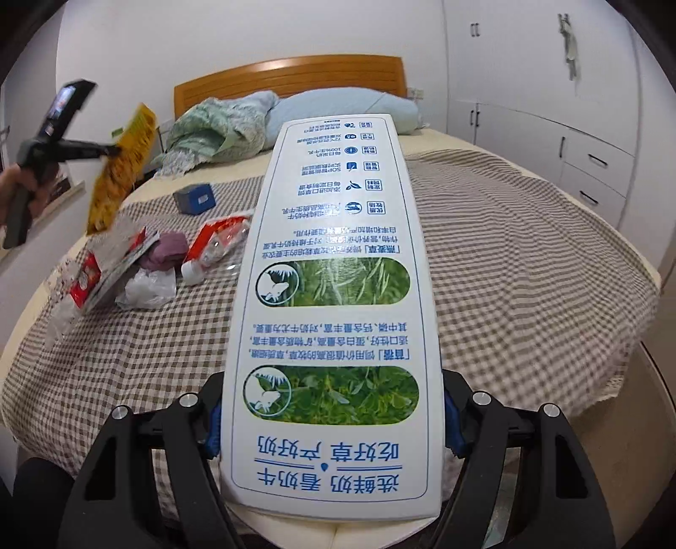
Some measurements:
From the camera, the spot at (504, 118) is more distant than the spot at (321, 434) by 106.2 centimetres.
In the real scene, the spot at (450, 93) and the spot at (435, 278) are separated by 215.0 centimetres, point to point.
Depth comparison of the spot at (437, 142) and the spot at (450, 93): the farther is the spot at (450, 93).
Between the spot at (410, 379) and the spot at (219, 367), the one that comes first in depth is the spot at (410, 379).
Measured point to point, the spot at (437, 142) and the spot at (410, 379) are 131.1 centimetres apart.
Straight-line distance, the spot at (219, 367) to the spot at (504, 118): 182.7 centimetres.
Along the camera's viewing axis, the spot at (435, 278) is 30.9 centimetres out.
